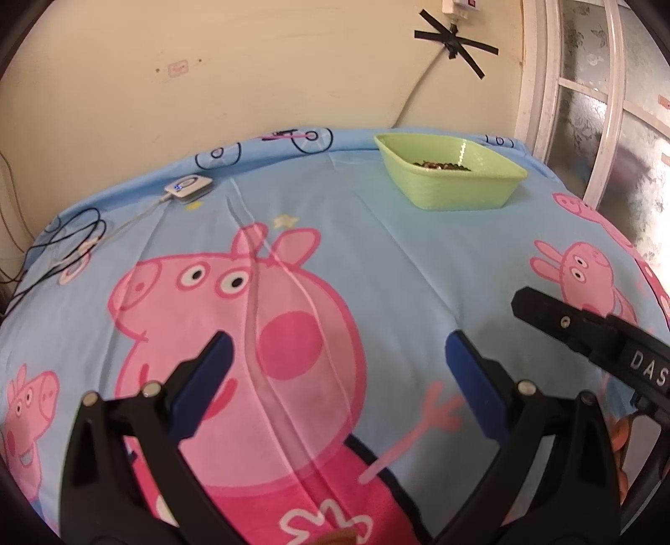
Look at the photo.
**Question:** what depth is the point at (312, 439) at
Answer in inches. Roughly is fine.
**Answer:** 4in or so.

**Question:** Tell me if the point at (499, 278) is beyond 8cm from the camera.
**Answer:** Yes.

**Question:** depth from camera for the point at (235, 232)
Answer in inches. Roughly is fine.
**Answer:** 10in, roughly.

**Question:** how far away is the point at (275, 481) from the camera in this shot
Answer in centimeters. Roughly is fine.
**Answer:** Roughly 9cm.

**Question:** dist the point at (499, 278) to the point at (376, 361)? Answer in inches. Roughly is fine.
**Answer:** Around 5in.

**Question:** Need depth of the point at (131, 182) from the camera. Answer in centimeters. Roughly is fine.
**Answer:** Depth: 34cm.

